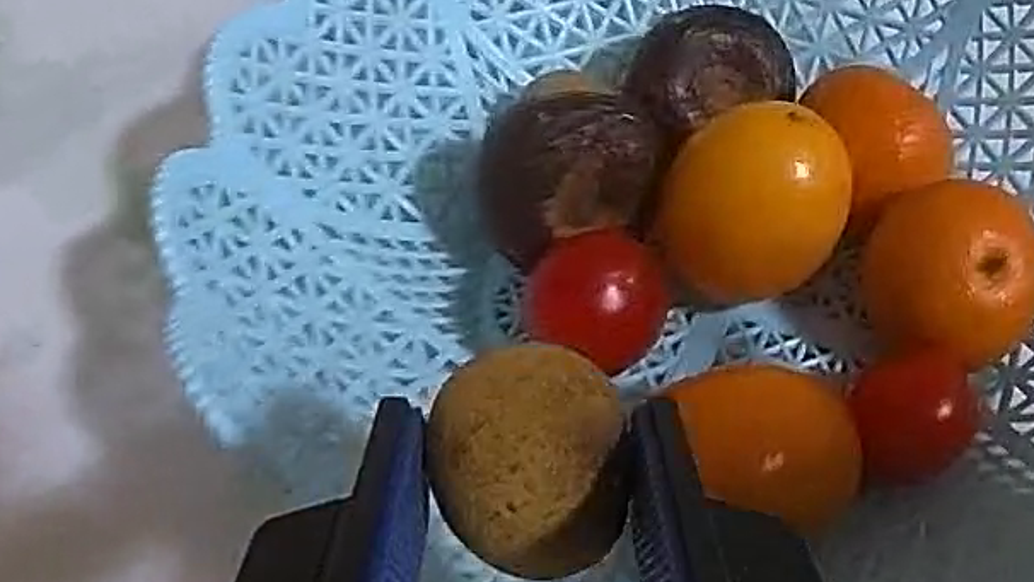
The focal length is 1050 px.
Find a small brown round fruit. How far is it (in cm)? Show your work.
Location: (522, 432)
Opposite edges: (519, 345), (532, 578)
Apparent span = sqrt((532 - 519)**2 + (578 - 345)**2) = 233 px
Physical span ~ 2.8 cm
Distance from the camera = focal length * physical span / apparent span = 1050 * 2.8 / 233 = 12.6 cm
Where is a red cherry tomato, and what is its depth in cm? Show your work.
Location: (599, 294)
Opposite edges: (537, 264), (662, 325)
Apparent span = sqrt((662 - 537)**2 + (325 - 264)**2) = 139 px
Physical span ~ 2.7 cm
Distance from the camera = focal length * physical span / apparent span = 1050 * 2.7 / 139 = 20.4 cm
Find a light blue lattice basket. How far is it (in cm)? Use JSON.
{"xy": [333, 277], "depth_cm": 21.2}
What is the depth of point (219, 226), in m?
0.192
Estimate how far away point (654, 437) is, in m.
0.112
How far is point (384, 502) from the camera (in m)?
0.099
